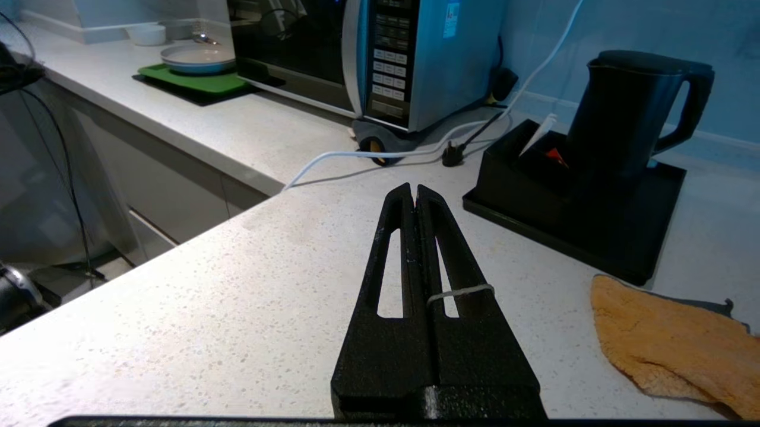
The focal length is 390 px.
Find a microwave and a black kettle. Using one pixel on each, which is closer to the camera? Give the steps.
Microwave: at (383, 61), depth ~ 64.4 cm
Black kettle: at (637, 79), depth ~ 53.5 cm
Comparison: 53.5 < 64.4
Closer: black kettle
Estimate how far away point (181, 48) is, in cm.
104.2
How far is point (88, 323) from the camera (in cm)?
36.1
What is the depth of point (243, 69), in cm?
88.3
